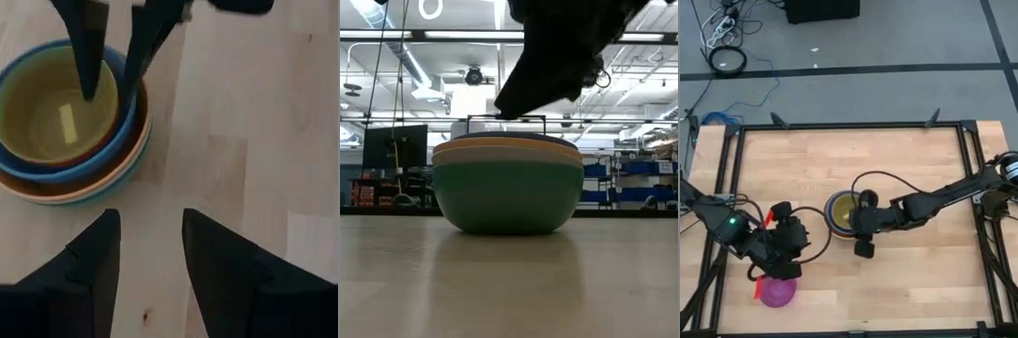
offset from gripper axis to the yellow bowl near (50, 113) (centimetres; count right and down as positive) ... -9.3, -0.3
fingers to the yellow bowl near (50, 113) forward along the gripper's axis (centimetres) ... 23.1
